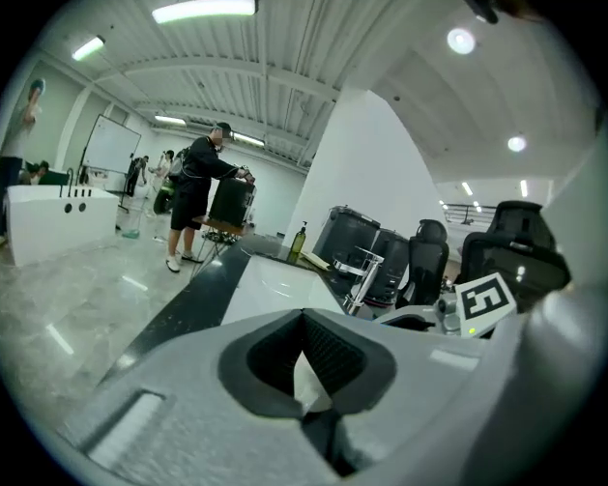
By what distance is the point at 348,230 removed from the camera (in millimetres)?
1518

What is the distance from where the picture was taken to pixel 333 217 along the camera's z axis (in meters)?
1.577

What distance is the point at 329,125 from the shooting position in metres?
1.255

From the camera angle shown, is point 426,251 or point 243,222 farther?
point 243,222

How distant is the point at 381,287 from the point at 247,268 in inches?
78.02

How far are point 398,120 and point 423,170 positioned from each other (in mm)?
1189

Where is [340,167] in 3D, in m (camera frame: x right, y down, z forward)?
(0.350, -0.716, 1.269)

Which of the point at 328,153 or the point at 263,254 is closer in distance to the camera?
the point at 263,254

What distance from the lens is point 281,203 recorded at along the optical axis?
4142 mm

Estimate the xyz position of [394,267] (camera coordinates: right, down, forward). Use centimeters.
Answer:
(129.1, 34.8, 187.3)

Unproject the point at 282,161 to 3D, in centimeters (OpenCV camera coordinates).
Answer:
(-63.7, -244.7, 401.6)

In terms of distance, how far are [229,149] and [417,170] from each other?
4.824 m

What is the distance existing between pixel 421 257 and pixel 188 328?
4.632 ft

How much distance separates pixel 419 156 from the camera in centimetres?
239.5

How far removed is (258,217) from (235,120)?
2612 millimetres

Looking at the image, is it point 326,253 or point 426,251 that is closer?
point 426,251

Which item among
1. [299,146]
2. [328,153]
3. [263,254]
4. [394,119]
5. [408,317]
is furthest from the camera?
[299,146]

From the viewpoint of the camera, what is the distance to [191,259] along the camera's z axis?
1735 mm

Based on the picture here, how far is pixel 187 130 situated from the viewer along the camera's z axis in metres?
2.821

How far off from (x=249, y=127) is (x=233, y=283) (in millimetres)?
3815

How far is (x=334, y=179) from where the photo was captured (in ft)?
4.207

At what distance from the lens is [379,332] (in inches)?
2.44

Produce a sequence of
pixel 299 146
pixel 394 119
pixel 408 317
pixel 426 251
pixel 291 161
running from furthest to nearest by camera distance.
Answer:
pixel 291 161 > pixel 299 146 > pixel 394 119 > pixel 426 251 > pixel 408 317
